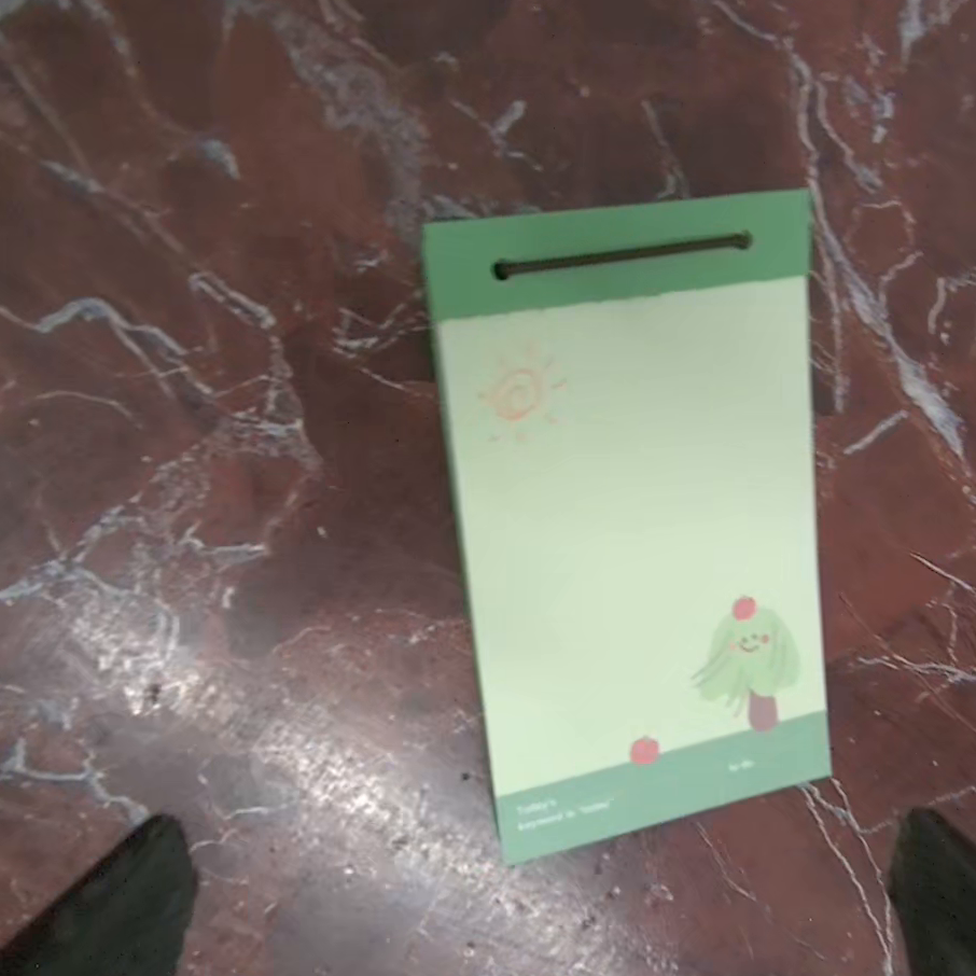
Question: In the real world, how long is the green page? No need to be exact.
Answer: about 14 cm

